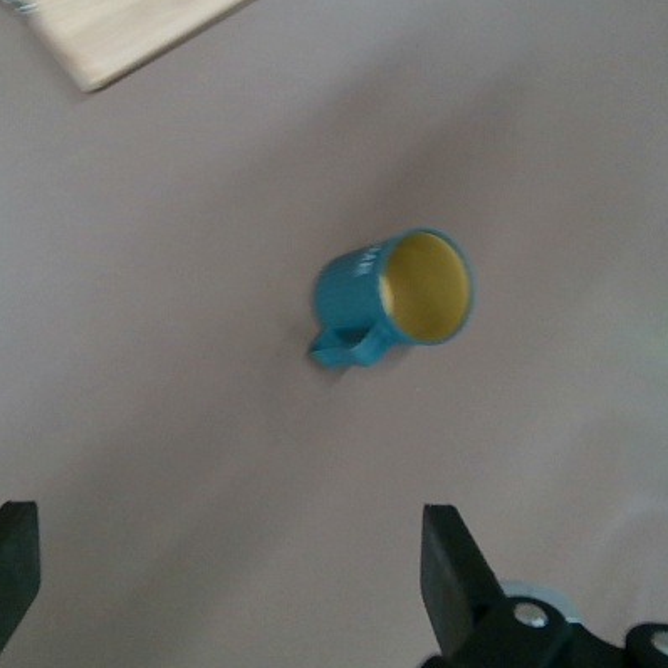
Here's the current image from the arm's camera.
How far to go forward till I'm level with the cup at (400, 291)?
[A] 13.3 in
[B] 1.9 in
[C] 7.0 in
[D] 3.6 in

A

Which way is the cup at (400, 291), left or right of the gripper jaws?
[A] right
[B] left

A

